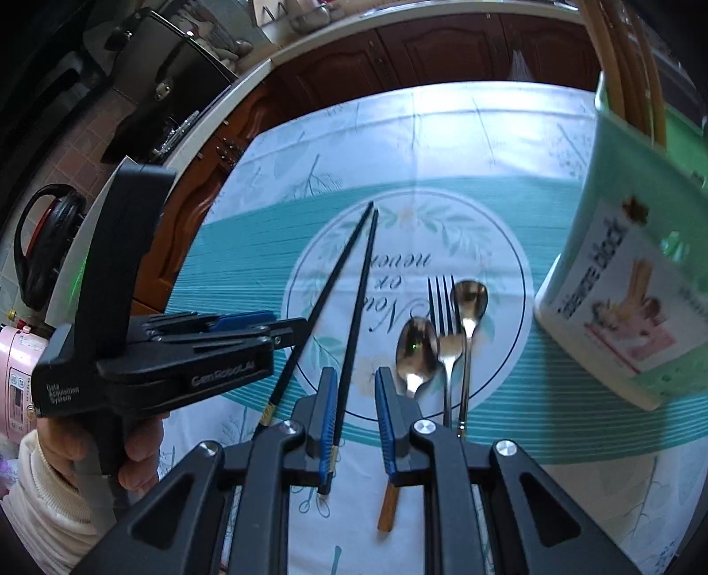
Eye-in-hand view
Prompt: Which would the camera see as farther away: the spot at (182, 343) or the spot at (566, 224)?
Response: The spot at (566, 224).

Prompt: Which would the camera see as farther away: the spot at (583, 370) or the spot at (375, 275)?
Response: The spot at (375, 275).

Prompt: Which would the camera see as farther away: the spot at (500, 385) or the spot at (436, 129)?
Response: The spot at (436, 129).

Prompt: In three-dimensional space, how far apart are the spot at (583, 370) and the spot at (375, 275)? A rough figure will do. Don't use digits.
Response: Sixteen centimetres.

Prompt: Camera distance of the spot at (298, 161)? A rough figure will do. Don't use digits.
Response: Thirty-two centimetres.

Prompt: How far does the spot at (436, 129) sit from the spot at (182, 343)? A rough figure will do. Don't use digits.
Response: Thirty centimetres.

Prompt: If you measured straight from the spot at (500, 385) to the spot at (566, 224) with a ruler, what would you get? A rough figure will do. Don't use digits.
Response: Thirteen centimetres.

